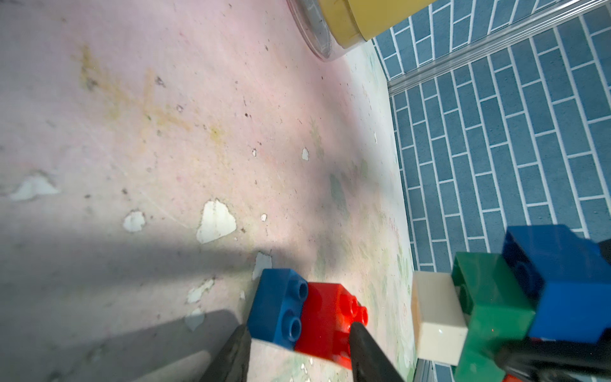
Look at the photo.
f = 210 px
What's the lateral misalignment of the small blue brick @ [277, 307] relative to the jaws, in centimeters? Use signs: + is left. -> 0.9
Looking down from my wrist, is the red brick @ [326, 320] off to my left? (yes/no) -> No.
